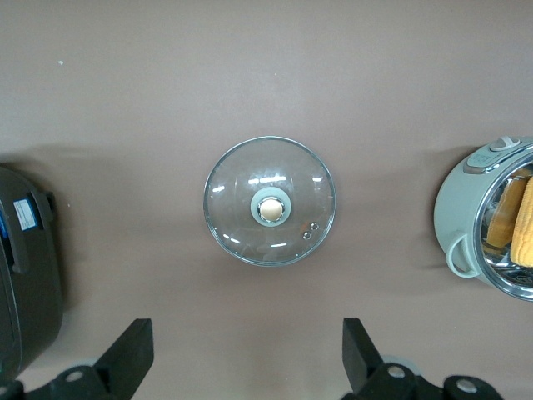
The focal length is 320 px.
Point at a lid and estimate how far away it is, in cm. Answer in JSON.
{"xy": [269, 203], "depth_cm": 53.1}
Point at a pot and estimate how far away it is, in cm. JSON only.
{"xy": [462, 217], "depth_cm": 48.9}
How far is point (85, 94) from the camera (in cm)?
55.2
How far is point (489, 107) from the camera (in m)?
0.563
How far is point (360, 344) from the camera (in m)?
0.124
